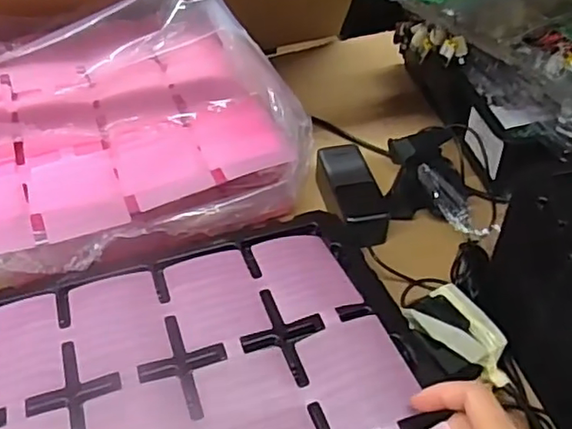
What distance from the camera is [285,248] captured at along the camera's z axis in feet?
1.807

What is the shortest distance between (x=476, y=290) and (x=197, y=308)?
276 millimetres

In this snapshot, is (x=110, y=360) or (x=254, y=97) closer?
(x=110, y=360)

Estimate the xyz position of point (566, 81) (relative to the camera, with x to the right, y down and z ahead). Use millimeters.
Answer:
(295, -141, 643)

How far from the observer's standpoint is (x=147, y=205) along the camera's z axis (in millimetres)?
526

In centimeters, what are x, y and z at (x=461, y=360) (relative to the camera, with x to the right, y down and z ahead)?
(15.2, 12.7, 54.7)

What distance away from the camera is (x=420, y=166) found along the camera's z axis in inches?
27.48

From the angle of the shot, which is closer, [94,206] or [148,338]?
[148,338]

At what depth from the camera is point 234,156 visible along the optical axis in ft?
1.818

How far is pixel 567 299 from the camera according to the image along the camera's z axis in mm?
500

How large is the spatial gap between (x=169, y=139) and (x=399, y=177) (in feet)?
1.007

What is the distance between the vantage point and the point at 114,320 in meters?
0.485

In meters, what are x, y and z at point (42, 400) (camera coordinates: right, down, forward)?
(-0.177, 0.134, 0.435)

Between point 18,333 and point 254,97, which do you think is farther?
point 254,97

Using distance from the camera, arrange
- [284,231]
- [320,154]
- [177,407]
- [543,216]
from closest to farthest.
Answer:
[177,407], [543,216], [284,231], [320,154]

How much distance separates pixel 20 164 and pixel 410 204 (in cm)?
42.9

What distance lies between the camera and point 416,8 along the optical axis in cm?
72.0

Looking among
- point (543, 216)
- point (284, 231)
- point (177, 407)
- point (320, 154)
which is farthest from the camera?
point (320, 154)

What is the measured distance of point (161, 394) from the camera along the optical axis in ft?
1.464

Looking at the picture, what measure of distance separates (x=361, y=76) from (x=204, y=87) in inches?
15.61

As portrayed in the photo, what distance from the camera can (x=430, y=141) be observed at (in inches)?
29.67

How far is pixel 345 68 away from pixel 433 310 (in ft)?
1.674

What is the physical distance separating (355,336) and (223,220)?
0.529ft
